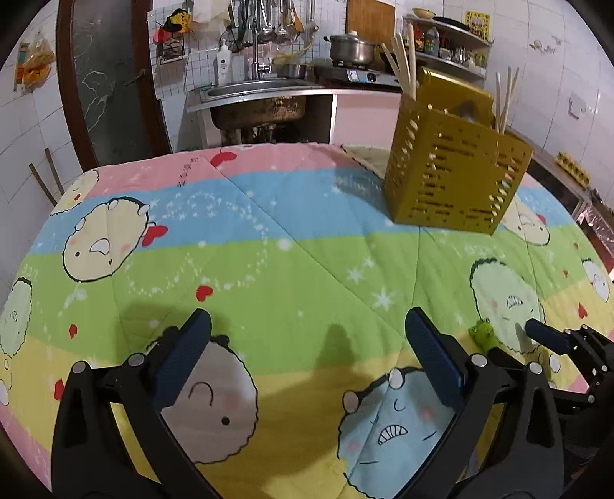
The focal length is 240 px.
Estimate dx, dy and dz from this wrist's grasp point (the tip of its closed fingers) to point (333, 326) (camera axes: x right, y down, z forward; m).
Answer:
(0.019, 0.023, 0.029)

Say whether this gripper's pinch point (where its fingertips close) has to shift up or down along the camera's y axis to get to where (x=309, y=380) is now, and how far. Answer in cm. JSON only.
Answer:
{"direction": "down", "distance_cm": 5.2}

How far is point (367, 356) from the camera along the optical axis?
144 mm

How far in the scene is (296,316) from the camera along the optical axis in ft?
0.540

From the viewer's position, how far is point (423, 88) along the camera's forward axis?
0.637 ft

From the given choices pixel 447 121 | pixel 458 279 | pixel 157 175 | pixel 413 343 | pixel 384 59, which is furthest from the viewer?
pixel 384 59

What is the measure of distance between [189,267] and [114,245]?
0.113 m

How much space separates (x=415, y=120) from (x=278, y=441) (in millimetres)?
267

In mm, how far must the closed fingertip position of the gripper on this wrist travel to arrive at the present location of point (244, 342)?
56

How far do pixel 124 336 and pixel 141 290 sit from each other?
0.045 metres

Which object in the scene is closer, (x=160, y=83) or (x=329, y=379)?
(x=329, y=379)

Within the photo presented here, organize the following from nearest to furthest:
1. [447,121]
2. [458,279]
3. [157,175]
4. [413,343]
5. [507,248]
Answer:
1. [413,343]
2. [447,121]
3. [458,279]
4. [507,248]
5. [157,175]

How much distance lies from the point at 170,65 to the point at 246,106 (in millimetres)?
659

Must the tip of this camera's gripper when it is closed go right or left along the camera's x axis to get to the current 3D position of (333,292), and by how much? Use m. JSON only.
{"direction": "right", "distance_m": 0.021}

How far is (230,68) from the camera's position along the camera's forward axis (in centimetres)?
100.4

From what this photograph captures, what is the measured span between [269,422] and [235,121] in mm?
1029

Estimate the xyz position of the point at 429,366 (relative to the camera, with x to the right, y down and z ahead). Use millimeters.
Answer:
(52, 51, 81)

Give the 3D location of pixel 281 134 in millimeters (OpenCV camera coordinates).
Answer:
(-153, -663, 1324)

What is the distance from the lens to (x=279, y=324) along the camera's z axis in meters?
0.160

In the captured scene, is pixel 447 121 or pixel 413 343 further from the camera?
pixel 447 121

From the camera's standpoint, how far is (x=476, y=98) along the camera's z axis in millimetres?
186

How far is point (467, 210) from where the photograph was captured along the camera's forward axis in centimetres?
22.0

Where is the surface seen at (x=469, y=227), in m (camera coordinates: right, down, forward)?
(0.195, -0.021, 0.236)

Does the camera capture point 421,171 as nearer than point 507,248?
Yes

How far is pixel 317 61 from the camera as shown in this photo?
1.160 m

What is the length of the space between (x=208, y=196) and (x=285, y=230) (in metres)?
0.109

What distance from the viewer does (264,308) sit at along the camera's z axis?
168 mm
